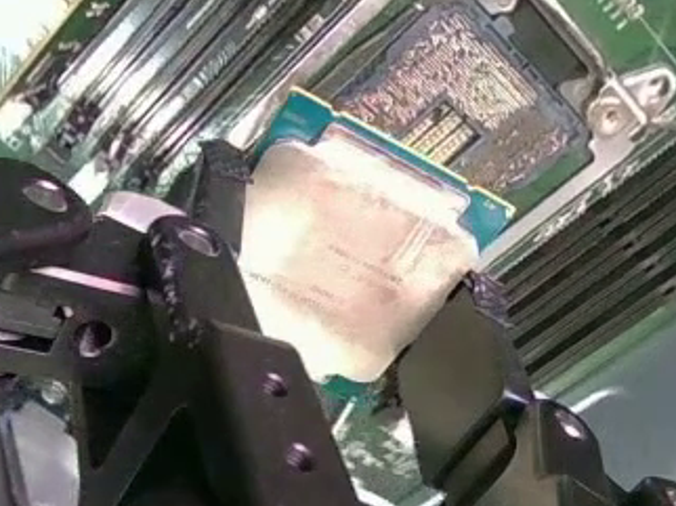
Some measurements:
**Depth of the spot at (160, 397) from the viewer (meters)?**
0.092 meters.

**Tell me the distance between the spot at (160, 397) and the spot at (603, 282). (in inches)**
6.7 inches.

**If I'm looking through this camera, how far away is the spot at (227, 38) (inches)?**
7.7 inches.

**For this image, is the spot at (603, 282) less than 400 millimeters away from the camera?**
Yes.

